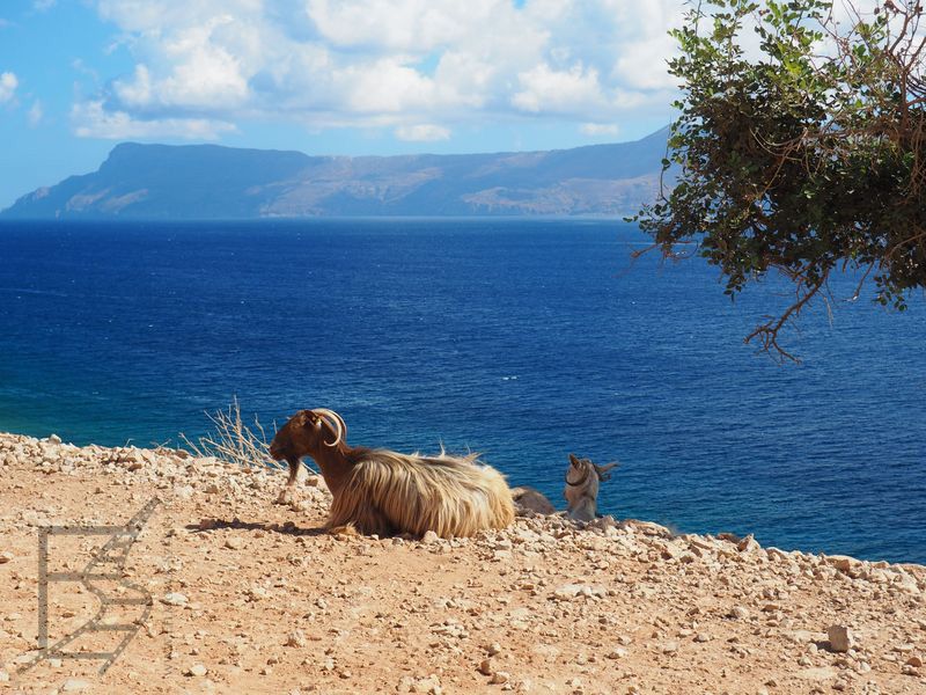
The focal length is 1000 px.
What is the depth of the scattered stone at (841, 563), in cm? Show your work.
Endpoints: (826, 557), (851, 571)
Actual size ≈ 32.4 cm
Size in pixels = √((851 - 826)² + (571 - 557)²) = 29 px
Depth = focal length · actual size / size in pixels = 1000 · 32.4 / 29 = 1117.2 cm
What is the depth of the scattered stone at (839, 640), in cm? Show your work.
Endpoints: (839, 624), (839, 652)
Actual size ≈ 23.3 cm
Size in pixels = 652 - 624 = 28 px
Depth = focal length · actual size / size in pixels = 1000 · 23.3 / 28 = 832.1 cm
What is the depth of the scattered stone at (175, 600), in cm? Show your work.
Endpoints: (160, 598), (188, 601)
Actual size ≈ 24.9 cm
Size in pixels = √((188 - 160)² + (601 - 598)²) = 28 px
Depth = focal length · actual size / size in pixels = 1000 · 24.9 / 28 = 889.3 cm
